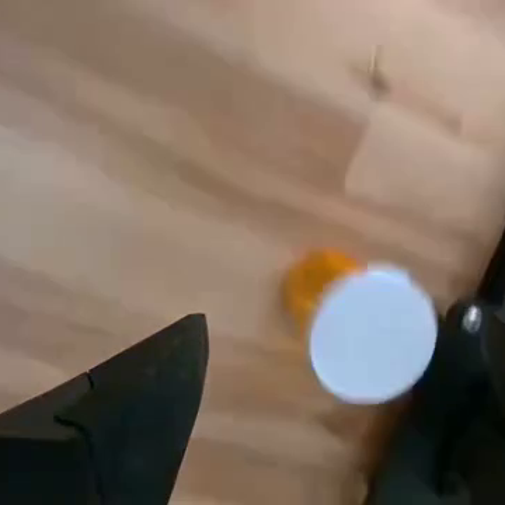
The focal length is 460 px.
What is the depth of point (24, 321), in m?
0.196
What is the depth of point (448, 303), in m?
0.246
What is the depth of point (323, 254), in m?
0.224
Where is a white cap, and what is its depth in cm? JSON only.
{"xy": [373, 330], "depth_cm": 16.0}
